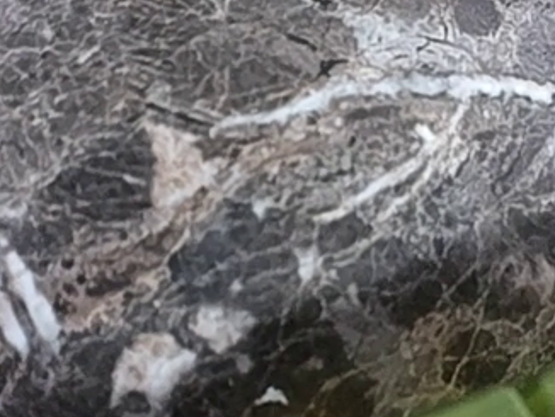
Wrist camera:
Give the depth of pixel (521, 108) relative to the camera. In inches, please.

5.3 inches

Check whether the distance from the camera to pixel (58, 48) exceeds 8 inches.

no

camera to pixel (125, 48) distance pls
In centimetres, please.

10.0 centimetres

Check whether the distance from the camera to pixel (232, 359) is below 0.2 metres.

yes

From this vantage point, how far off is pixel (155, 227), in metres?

0.098 metres

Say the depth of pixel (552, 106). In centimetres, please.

14.0 centimetres

